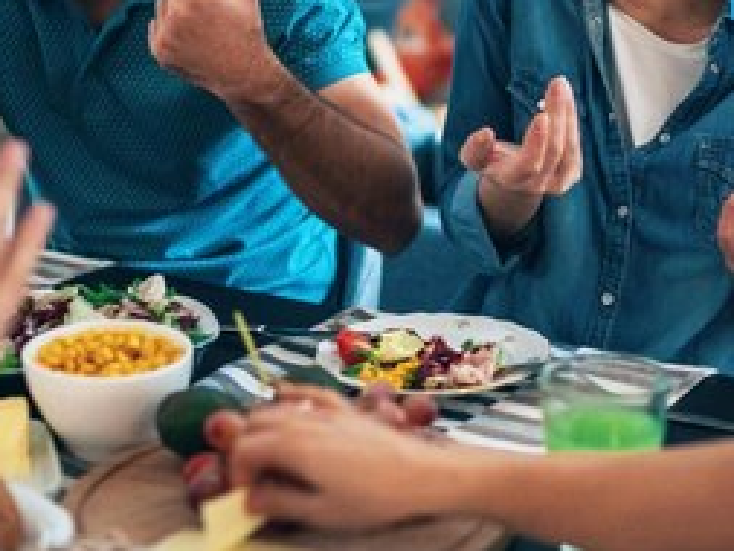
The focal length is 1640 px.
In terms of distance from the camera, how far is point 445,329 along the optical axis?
1638 millimetres

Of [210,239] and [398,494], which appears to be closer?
[398,494]

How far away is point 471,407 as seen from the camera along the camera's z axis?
1.47m

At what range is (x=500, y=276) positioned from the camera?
201 cm

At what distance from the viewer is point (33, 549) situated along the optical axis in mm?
1088

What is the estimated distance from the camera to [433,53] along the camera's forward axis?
5.80m

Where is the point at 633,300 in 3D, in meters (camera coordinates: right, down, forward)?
(0.32, 0.03, 1.95)

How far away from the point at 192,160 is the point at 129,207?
11 centimetres

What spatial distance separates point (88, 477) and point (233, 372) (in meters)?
0.27

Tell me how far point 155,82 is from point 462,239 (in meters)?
0.48

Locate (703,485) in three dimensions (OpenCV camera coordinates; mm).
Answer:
(231, 144, 1119)

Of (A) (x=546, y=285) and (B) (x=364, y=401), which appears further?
(A) (x=546, y=285)

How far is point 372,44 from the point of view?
5186 millimetres

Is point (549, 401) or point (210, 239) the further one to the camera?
point (210, 239)

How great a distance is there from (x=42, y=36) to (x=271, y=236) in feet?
1.33

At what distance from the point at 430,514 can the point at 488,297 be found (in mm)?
894

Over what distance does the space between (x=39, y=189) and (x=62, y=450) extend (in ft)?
2.92

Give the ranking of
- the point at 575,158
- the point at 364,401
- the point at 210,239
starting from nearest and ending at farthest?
the point at 364,401 → the point at 575,158 → the point at 210,239

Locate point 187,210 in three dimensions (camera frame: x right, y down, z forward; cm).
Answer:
(-24, -9, 216)

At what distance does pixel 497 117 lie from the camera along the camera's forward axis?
2.06 metres

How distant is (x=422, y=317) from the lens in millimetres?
1673

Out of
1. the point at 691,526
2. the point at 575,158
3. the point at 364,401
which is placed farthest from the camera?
the point at 575,158

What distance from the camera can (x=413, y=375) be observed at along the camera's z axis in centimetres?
150
